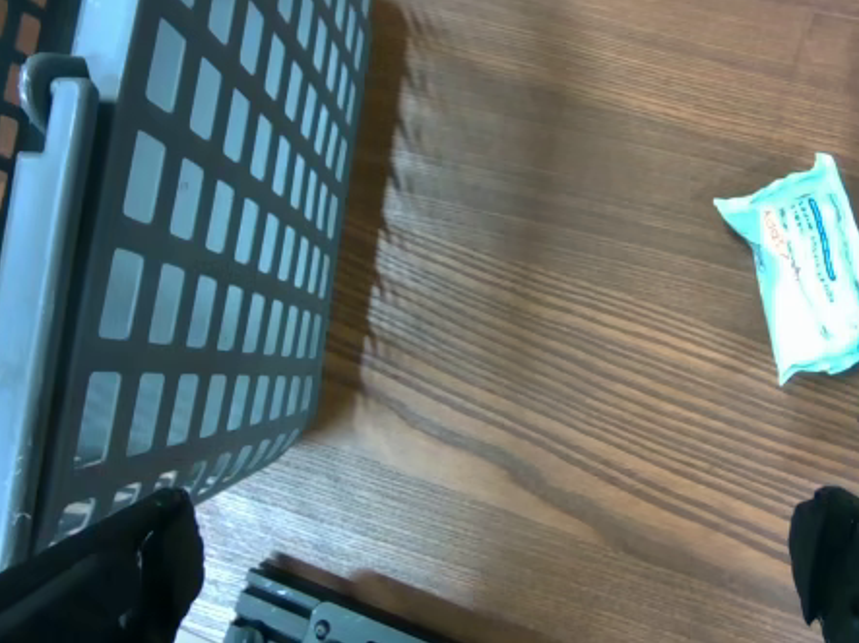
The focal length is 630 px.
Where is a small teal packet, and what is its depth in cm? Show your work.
Location: (795, 223)
Edge pixels: (775, 182), (843, 369)
Apparent size = √((843 - 775)² + (369 - 182)²) = 199 px
Actual size ≈ 11.5 cm
Depth = focal length × actual size / apparent size = 630 × 11.5 / 199 = 36.4 cm
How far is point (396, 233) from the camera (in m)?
0.429
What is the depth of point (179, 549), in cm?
9.0
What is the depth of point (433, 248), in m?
0.424
